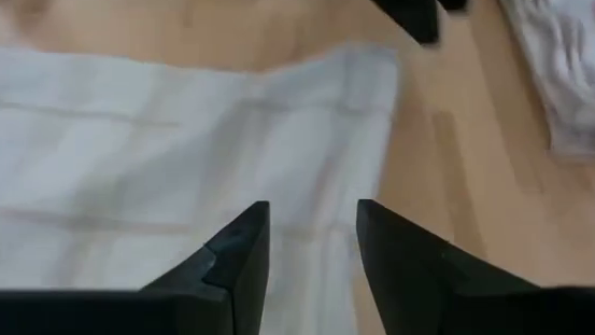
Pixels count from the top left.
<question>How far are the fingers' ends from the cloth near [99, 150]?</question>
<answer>approx. 15.9 cm</answer>
